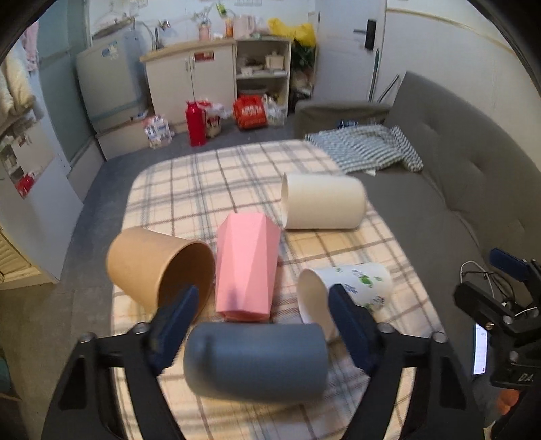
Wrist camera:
Query: pixel (225,100) further from lens than the pink faceted cup
Yes or no?
Result: yes
Query: Locate the plaid table with one point.
Result: (189,189)
Query: Can you tell if pixel (292,286) is closer to the camera than pixel (369,352)? Yes or no?
Result: no
Query: Find the depth of the grey cup at (257,362).
Result: about 117mm
Query: Find a brown paper cup. Give the pixel, then the depth in mm.
Result: (158,270), 142mm
